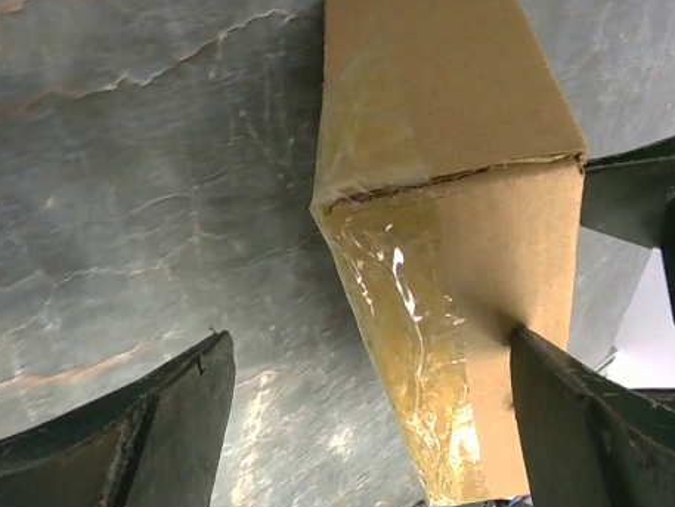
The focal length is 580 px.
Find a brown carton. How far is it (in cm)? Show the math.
Pixel: (449, 181)
Edges: (317, 219), (576, 237)
Size in the image = sqrt((576 - 317)**2 + (237 - 219)**2) = 260 px
Physical size ~ 5.7 cm
Distance = focal length * physical size / size in the image = 580 * 5.7 / 260 = 12.7 cm
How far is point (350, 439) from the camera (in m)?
0.297
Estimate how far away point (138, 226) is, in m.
0.152
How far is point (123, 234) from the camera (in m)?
0.149
